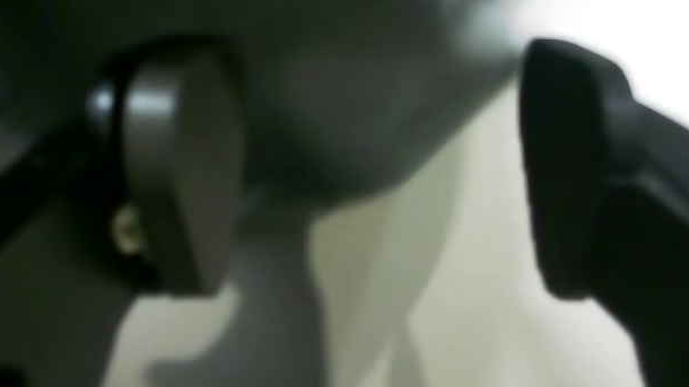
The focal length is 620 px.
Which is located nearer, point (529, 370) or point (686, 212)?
point (686, 212)

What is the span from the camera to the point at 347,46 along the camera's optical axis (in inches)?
8.10

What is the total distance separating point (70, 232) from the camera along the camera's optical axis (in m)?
0.078

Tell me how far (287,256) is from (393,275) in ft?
0.109

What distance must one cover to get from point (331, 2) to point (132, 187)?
0.142 meters

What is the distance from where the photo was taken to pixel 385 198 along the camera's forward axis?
19.4cm

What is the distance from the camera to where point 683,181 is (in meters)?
0.068

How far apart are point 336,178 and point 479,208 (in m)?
0.046

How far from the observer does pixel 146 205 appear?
8.5cm

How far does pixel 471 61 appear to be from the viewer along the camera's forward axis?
0.657 feet

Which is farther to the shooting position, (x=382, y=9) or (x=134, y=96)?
(x=382, y=9)

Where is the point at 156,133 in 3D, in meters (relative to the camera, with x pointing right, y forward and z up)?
(-0.024, 0.081, 0.008)

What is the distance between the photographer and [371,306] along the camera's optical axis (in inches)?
7.34

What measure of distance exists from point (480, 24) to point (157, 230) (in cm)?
15.0

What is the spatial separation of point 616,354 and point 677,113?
0.075 meters

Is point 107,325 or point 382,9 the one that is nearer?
point 107,325

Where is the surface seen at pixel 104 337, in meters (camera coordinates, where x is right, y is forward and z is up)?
(-0.032, 0.087, -0.019)

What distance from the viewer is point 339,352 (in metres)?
0.185

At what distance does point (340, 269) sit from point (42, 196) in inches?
4.84

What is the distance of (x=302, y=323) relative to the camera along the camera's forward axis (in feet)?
0.619

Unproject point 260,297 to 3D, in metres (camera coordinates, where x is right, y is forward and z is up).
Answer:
(-0.025, 0.193, -0.031)
